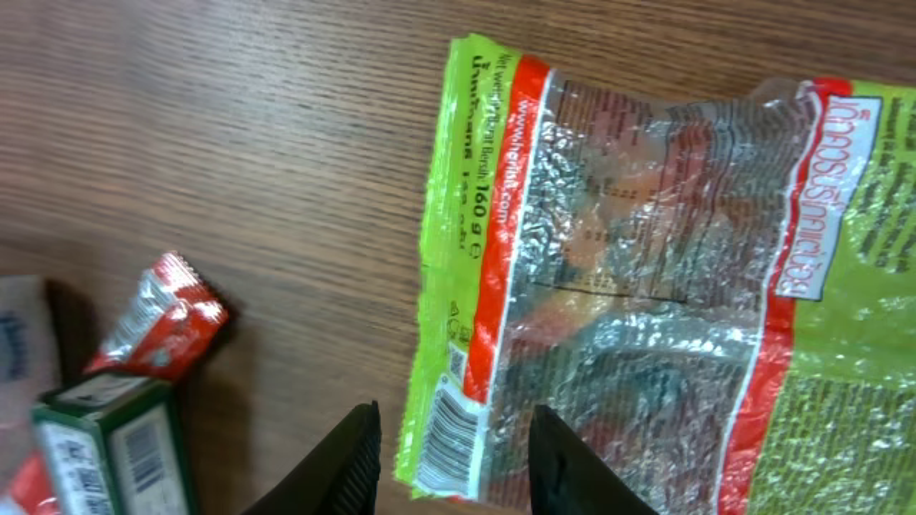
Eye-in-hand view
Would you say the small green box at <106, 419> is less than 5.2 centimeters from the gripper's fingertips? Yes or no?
No.
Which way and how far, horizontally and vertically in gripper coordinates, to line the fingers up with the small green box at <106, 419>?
Left by 10.6 centimeters, then down by 3.2 centimeters.
